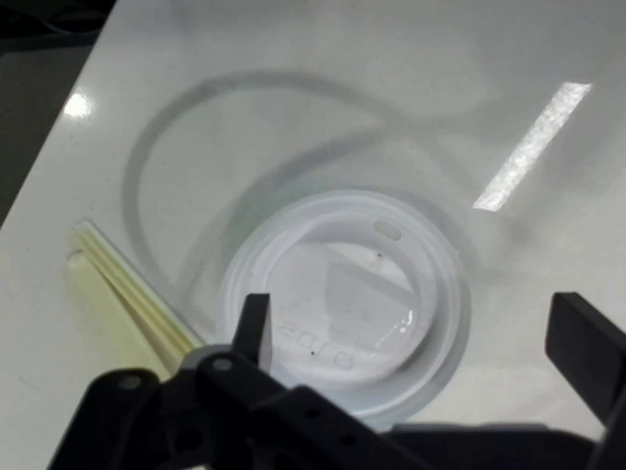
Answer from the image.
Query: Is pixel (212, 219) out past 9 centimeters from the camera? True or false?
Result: True
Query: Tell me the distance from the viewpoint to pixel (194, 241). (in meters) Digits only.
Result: 0.203
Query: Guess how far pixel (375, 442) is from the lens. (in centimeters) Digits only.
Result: 8.2
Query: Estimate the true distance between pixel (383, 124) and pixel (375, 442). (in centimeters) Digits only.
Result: 13.2
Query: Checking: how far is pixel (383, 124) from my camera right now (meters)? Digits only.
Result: 0.191
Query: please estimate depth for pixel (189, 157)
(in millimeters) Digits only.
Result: 196
